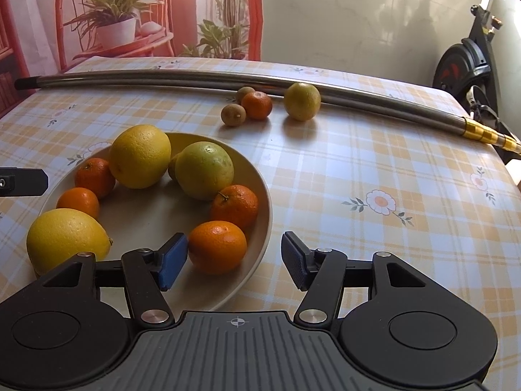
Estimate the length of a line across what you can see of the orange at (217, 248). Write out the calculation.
Physical size ≈ 3.4 cm
Edge pixels: (216, 220), (218, 274)
Size in pixels = √((218 - 216)² + (274 - 220)²) = 54 px
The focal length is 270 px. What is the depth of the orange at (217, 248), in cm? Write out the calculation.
Depth = focal length · physical size / size in pixels = 270 · 3.4 / 54 = 17.0 cm
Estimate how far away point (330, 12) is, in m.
1.10
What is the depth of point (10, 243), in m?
0.19
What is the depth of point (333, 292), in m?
0.07
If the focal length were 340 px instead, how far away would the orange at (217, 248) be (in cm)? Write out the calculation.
Depth = focal length · physical size / size in pixels = 340 · 3.4 / 54 = 21.4 cm
